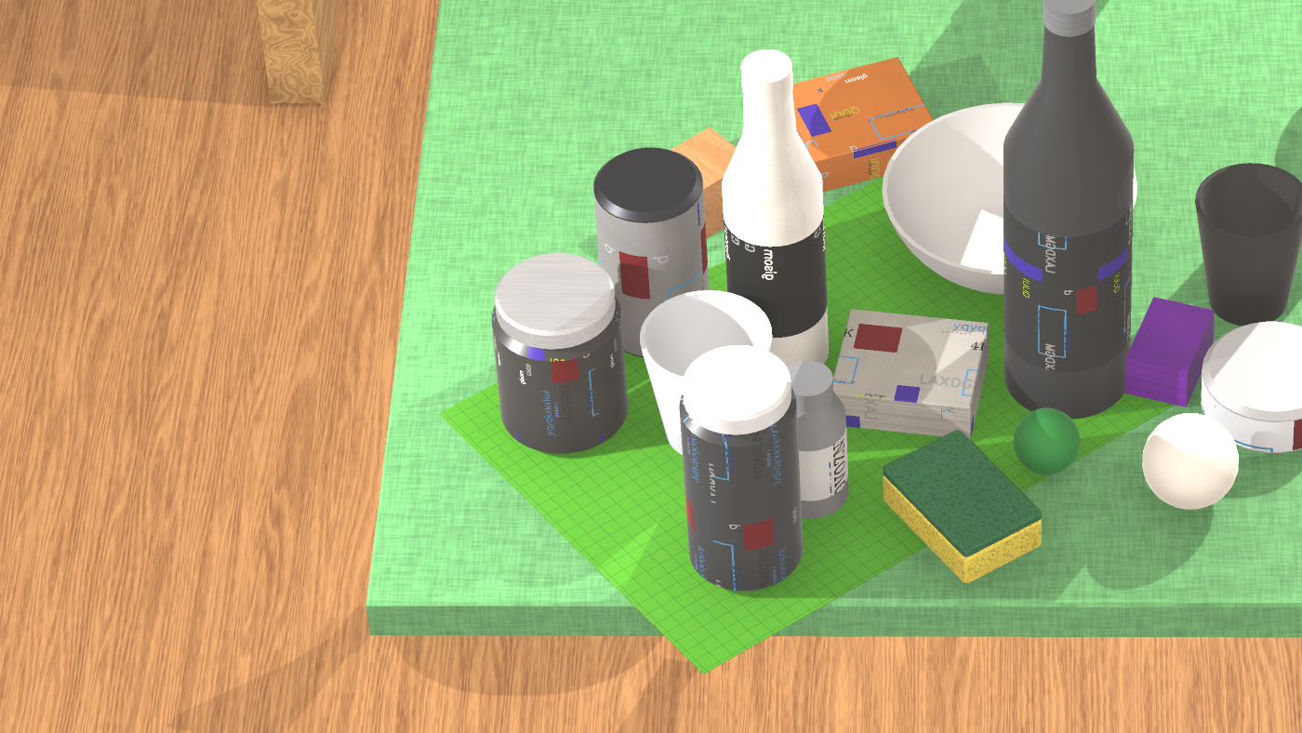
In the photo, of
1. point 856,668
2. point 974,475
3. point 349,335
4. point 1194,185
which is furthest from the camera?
point 349,335

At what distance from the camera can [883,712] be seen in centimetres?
386.7

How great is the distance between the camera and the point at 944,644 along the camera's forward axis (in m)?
3.913

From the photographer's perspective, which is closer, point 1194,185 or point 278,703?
point 1194,185

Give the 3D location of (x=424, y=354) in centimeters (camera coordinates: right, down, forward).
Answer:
(-13.9, -0.7, 318.8)

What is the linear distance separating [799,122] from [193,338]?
1.034 metres

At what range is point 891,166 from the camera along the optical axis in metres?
3.210

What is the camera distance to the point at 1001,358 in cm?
315.9

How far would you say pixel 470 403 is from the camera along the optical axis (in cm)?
315.5

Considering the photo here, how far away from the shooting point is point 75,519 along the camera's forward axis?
159.62 inches

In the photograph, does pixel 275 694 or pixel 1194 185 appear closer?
pixel 1194 185

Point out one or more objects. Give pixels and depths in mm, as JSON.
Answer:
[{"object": "bottle", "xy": [819, 439], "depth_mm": 3025}, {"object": "jar", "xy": [741, 468], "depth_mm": 2951}]

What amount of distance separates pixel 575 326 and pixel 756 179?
0.137 m

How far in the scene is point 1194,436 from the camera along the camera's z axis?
302.4 cm

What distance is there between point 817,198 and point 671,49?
34.3 centimetres

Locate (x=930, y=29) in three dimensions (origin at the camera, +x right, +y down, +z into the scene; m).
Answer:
(0.183, -0.220, 3.382)

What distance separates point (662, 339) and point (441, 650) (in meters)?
0.880

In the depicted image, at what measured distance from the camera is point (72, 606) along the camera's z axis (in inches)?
156.97
